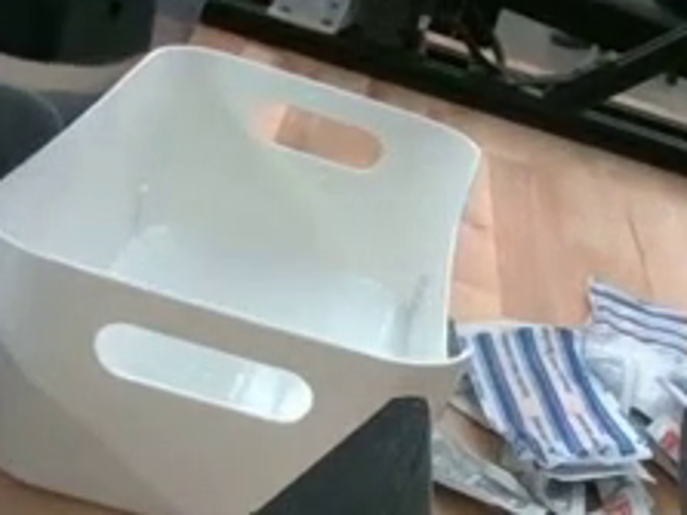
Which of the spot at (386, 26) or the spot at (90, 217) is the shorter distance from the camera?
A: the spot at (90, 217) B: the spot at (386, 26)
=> A
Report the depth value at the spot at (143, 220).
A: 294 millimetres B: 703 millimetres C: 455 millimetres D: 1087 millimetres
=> C
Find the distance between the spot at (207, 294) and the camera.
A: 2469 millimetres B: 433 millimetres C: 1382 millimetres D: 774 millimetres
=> B
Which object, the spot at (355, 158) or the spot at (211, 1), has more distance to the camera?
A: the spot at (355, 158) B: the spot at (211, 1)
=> B
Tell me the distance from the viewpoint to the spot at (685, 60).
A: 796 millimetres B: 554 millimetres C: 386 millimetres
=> A
